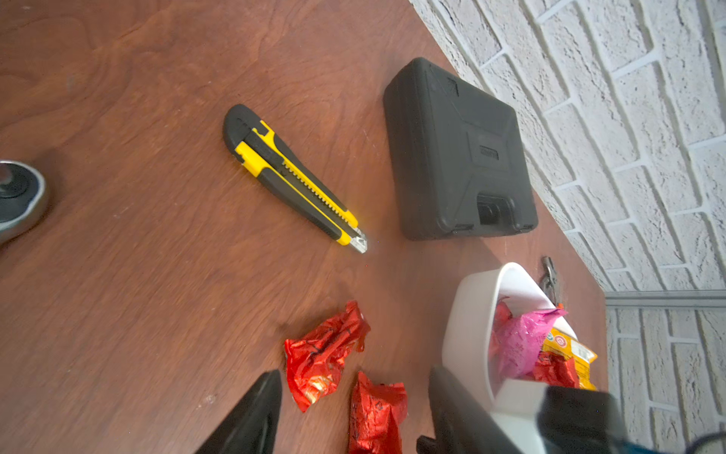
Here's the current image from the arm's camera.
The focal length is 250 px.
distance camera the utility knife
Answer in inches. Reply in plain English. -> Maybe 8.9 inches.
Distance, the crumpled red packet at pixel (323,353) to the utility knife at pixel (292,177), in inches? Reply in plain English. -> Looks like 5.6 inches.
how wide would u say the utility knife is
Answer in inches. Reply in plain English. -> I'd estimate 1.4 inches.
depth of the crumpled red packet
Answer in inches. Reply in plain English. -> Somewhere near 8.1 inches.
